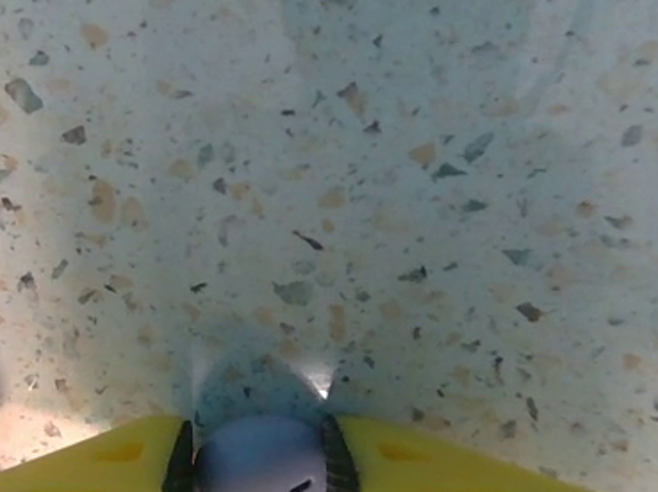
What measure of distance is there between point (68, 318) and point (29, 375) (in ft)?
0.040

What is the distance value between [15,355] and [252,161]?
0.148ft

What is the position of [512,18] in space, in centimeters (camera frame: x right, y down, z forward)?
(1.8, -2.3, 7.1)

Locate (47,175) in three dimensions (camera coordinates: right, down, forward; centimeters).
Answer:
(-3.5, -0.9, 8.2)

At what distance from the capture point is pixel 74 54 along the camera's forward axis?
0.076 m

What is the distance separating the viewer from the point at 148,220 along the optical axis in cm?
8.4

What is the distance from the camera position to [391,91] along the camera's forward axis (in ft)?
0.247

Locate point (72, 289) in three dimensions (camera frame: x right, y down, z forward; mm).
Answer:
(-34, 6, 89)

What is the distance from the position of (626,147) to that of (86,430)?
0.257 ft

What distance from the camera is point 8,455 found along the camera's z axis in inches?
4.00

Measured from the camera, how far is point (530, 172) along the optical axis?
0.078 metres

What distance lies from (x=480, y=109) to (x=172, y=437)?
5.1 centimetres

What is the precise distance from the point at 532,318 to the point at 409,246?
0.055ft

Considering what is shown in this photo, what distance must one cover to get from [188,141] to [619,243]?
0.162 feet

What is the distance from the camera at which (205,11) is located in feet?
0.239

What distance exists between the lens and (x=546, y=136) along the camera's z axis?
0.076 m

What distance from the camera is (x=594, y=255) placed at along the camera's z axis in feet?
0.267

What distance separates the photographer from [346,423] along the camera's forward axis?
88mm
